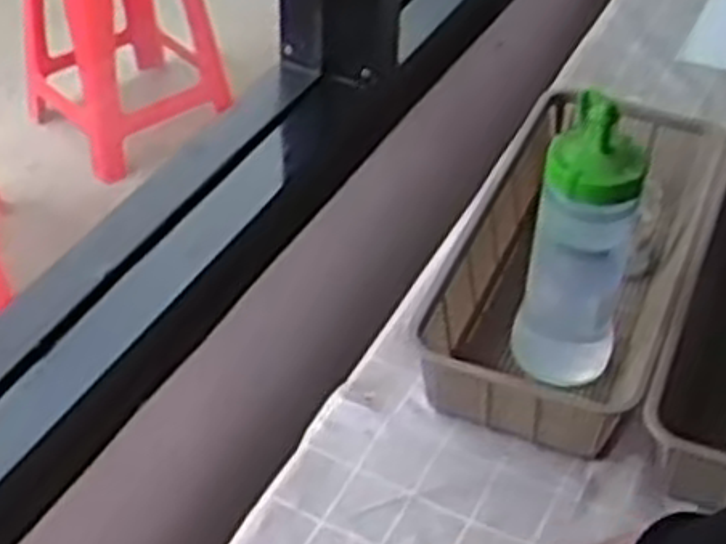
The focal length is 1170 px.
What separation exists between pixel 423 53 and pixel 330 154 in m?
0.180

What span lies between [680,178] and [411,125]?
282mm

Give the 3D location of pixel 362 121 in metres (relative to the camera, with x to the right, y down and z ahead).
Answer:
(-0.001, -0.137, 1.063)

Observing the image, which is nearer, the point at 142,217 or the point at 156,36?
the point at 142,217

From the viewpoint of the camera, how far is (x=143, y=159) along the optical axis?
234.7 cm

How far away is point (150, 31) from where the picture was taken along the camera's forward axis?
2.547 metres

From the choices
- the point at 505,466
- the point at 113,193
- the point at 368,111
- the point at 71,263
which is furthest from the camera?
the point at 113,193

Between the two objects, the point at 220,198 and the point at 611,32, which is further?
the point at 611,32

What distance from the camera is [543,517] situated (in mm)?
720

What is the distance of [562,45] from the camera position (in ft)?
5.072

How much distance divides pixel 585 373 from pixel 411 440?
140 mm

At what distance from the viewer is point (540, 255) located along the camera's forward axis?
2.517ft

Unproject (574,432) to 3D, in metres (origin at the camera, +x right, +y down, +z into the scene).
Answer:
(0.136, 0.103, 0.756)

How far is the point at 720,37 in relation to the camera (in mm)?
1183

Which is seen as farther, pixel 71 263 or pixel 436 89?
pixel 436 89

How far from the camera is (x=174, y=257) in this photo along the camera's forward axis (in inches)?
33.55

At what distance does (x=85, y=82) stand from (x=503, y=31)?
1.360 metres

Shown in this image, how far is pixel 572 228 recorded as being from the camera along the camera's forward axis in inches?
28.67

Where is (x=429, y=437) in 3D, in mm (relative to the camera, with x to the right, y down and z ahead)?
(44, 108, 766)

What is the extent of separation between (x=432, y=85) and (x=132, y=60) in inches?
64.52

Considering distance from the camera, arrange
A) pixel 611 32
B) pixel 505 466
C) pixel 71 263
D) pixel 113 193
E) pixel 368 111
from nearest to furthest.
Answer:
pixel 505 466, pixel 71 263, pixel 368 111, pixel 611 32, pixel 113 193

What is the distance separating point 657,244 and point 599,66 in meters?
0.306

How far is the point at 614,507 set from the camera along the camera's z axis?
0.729 metres
